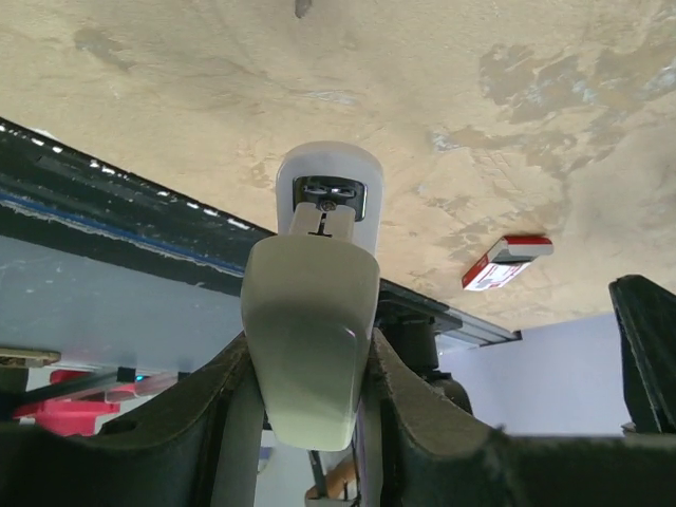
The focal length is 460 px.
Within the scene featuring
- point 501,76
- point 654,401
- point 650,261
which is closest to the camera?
point 501,76

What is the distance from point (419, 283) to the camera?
461mm

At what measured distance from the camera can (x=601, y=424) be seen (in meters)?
0.652

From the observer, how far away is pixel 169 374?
0.820m

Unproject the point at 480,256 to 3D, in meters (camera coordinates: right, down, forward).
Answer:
(0.126, 0.002, 0.401)

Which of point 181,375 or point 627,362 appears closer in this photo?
point 627,362

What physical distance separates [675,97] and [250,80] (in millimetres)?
201

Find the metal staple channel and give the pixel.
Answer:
(329,194)

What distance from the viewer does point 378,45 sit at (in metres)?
0.177

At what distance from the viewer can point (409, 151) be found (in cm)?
24.5

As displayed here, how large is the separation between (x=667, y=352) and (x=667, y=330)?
0.011m

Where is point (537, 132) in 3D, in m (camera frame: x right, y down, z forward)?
(0.104, -0.063, 0.236)

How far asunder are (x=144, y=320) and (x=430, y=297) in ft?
1.040

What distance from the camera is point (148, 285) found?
393 mm

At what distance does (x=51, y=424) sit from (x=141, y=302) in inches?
25.71

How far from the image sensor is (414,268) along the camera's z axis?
0.418 m

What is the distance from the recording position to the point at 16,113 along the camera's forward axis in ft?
0.650

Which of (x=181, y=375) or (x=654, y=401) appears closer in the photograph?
(x=654, y=401)

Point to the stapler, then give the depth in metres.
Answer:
(315, 285), 0.101 metres
